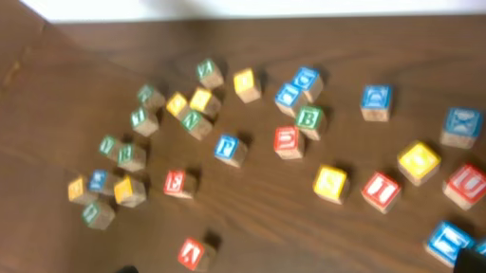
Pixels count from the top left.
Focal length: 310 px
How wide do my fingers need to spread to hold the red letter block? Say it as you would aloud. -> three centimetres
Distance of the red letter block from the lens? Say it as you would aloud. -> thirty-three centimetres
